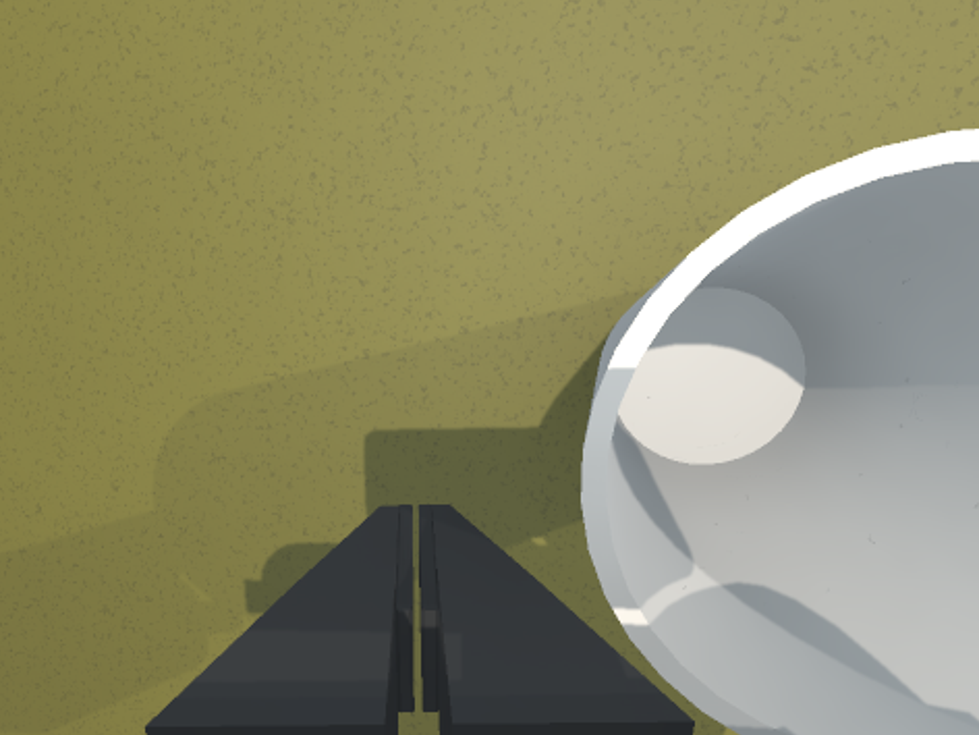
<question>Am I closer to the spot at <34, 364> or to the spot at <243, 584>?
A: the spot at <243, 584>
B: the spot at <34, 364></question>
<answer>A</answer>
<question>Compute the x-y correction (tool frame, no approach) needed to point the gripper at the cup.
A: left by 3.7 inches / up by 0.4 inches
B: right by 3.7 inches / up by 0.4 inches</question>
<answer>B</answer>
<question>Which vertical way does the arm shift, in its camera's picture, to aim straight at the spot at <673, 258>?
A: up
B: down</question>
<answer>A</answer>
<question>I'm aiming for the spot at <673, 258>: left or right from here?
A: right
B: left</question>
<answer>A</answer>
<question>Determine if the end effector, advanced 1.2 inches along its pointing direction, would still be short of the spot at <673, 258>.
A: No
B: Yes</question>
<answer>B</answer>
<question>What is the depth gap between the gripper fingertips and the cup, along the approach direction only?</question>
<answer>0.9 inches</answer>
